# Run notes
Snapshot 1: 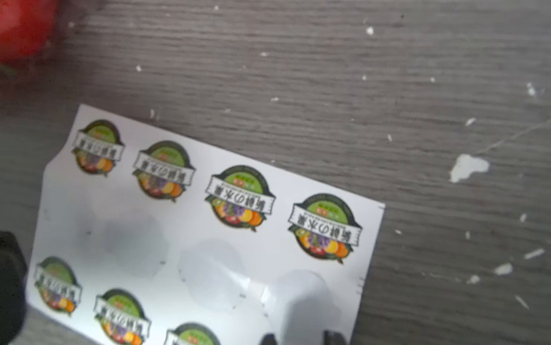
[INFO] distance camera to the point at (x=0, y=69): 5 inches
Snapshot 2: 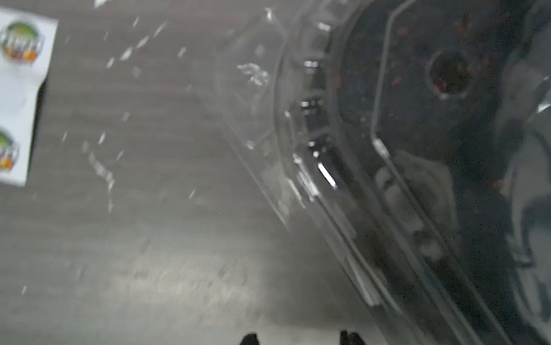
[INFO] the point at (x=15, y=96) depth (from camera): 7 inches
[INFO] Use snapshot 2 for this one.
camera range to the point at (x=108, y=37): 6 inches
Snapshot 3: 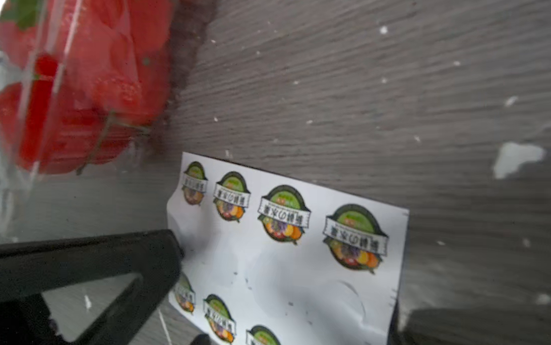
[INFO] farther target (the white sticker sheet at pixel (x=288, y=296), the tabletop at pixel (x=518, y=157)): the white sticker sheet
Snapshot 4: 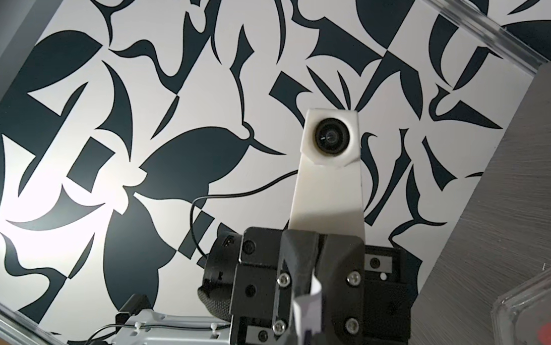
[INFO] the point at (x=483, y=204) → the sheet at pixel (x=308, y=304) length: 25 inches
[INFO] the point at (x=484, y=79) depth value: 28 inches
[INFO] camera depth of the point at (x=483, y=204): 24 inches
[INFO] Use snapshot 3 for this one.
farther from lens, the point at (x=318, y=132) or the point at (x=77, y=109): the point at (x=77, y=109)
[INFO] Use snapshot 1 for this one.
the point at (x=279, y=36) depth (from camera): 4 inches
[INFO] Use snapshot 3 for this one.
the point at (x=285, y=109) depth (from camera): 5 inches
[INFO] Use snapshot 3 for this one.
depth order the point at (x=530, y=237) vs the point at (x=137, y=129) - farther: the point at (x=137, y=129)
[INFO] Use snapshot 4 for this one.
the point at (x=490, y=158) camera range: 28 inches
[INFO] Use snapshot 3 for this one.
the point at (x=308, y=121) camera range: 5 inches
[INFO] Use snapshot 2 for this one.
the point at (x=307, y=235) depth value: 6 inches
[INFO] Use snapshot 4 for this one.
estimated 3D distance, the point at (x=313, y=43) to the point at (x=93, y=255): 24 inches
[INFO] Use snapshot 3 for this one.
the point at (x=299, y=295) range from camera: 5 inches
